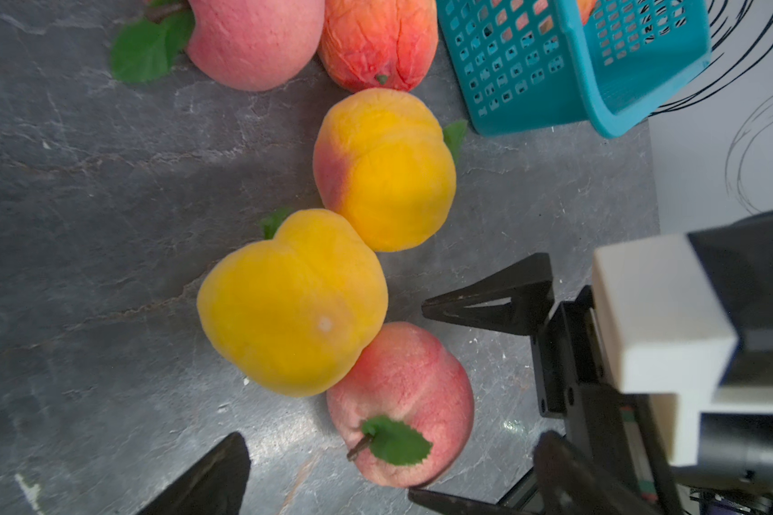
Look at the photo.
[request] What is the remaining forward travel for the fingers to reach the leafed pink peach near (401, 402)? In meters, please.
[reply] 0.035 m
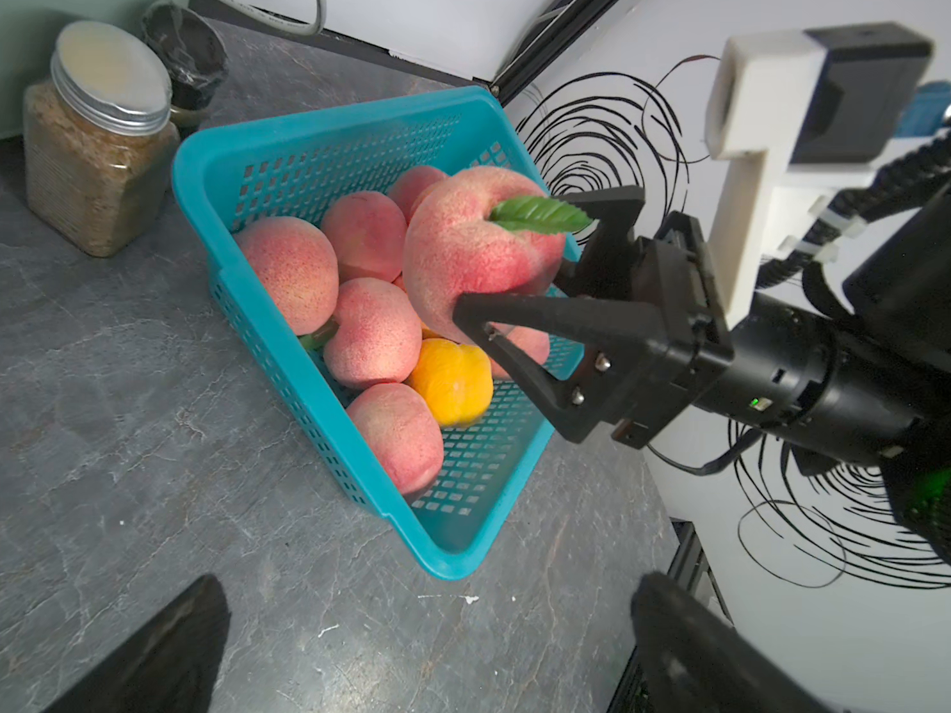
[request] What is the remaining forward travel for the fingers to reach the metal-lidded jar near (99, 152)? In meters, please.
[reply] 0.151 m
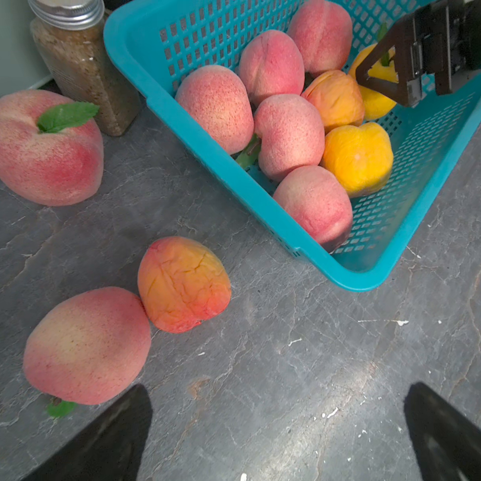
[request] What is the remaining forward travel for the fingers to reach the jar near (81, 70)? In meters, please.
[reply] 0.171 m
